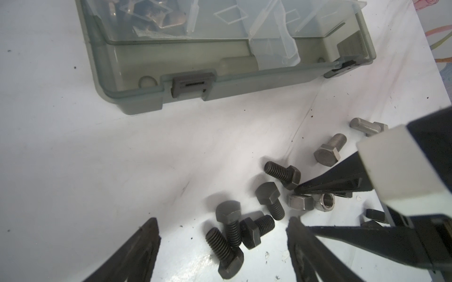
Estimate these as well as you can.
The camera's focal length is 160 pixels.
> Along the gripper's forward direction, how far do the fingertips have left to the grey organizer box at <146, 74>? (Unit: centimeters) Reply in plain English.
Approximately 9.1 centimeters.
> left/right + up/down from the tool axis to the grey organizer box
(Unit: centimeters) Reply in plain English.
The move is 6.8 centimeters left and 7.1 centimeters up.
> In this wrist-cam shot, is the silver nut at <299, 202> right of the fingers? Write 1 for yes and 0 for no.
1
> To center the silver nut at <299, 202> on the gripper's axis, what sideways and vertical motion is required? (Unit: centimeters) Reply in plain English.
To line the gripper up with the silver nut at <299, 202> in its own frame, it should move 7.8 centimeters right and 4.0 centimeters down.
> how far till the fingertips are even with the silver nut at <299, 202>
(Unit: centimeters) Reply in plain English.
Estimated 5.4 centimeters.
